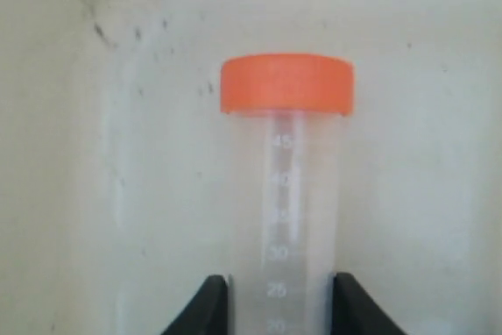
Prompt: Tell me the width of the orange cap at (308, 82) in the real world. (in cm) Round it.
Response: 1 cm

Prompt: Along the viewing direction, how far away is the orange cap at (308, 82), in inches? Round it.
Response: 3 in

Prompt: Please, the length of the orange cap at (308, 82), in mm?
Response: 28 mm

